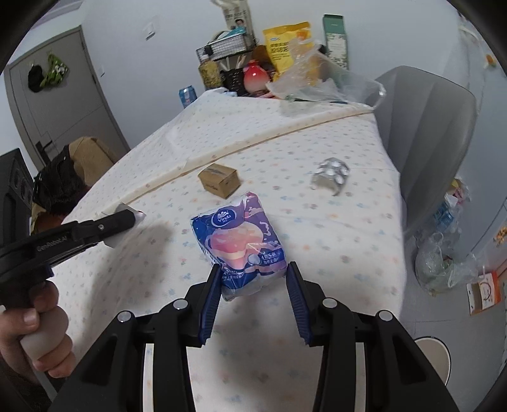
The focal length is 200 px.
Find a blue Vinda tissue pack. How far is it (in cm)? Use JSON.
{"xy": [239, 240], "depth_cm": 12.8}
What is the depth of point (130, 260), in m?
0.21
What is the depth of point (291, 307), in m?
0.14
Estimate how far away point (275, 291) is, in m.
0.15
